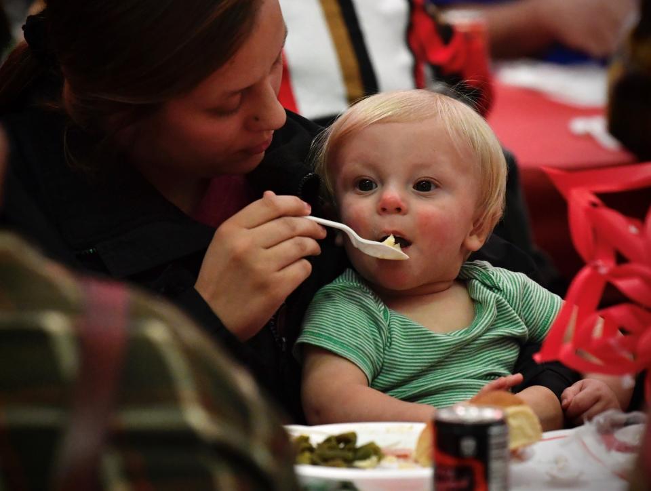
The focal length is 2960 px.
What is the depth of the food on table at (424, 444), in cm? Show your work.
Edge pixels: (428, 422), (425, 466)
Physical span ≈ 3.2 cm
Span in the image = √((428 − 425)² + (466 − 422)²) = 44 px
Distance = focal length × physical span ÷ span in the image = 2960 × 3.2 ÷ 44 = 215.3 cm
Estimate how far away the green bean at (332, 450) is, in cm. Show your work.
Edge pixels: (294, 450), (381, 450)
Physical span ≈ 6.3 cm
Span in the image = 381 − 294 = 87 px
Distance = focal length × physical span ÷ span in the image = 2960 × 6.3 ÷ 87 = 214.3 cm
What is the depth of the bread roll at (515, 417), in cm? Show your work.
Edge pixels: (485, 391), (531, 445)
Physical span ≈ 5.0 cm
Span in the image = √((531 − 485)² + (445 − 391)²) = 71 px
Distance = focal length × physical span ÷ span in the image = 2960 × 5.0 ÷ 71 = 208.5 cm
